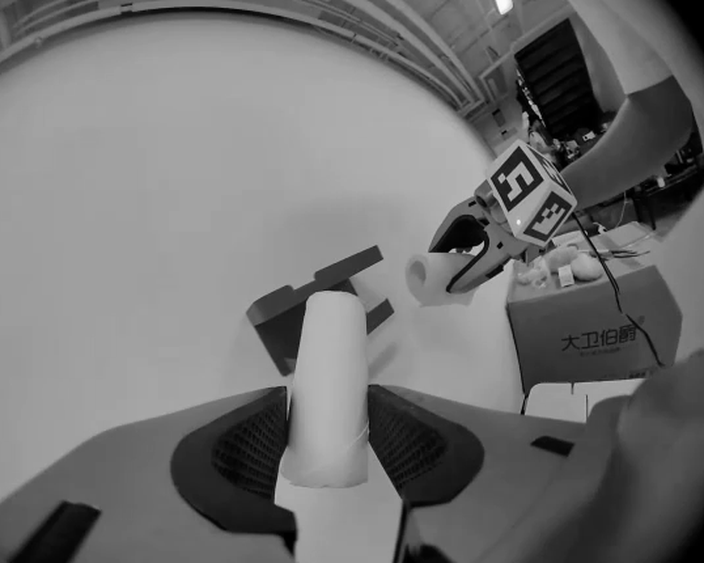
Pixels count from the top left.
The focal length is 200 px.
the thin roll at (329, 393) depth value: 4.1 inches
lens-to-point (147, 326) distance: 6.1 inches
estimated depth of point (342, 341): 4.6 inches
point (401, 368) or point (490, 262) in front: Point (490, 262)
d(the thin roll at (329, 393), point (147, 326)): 9.1 inches
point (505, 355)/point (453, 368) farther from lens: Point (505, 355)
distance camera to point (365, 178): 17.6 inches
